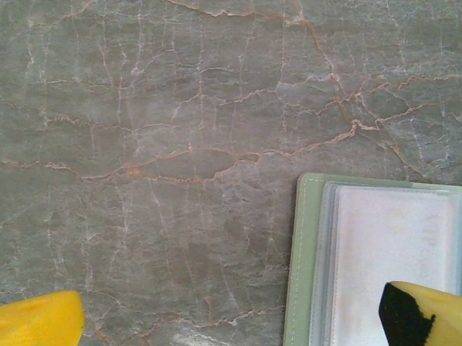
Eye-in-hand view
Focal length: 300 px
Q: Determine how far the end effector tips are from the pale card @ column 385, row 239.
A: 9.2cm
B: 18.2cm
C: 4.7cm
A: A
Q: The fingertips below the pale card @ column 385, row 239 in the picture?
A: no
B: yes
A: B
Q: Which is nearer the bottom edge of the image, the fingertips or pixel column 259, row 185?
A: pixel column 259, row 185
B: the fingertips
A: B
